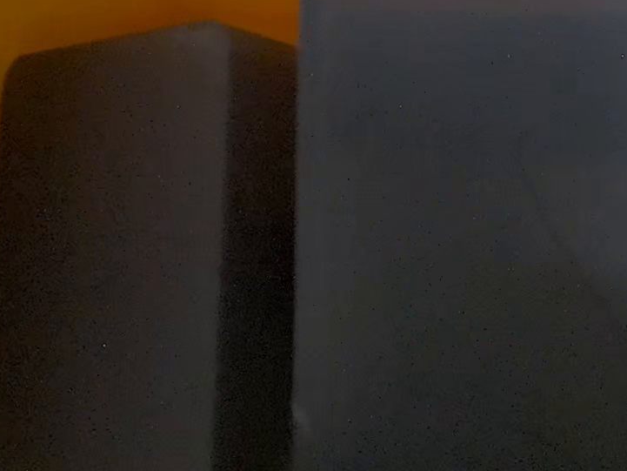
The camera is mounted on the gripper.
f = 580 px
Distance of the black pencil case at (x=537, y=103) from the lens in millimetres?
about 76 millimetres
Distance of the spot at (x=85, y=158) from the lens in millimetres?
about 138 millimetres
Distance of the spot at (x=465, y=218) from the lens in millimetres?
about 81 millimetres
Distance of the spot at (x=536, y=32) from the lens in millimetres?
about 75 millimetres
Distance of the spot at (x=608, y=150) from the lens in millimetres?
about 73 millimetres
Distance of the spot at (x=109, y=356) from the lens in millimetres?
about 134 millimetres
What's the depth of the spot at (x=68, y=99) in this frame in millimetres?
about 140 millimetres
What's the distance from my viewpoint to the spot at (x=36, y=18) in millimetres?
about 141 millimetres
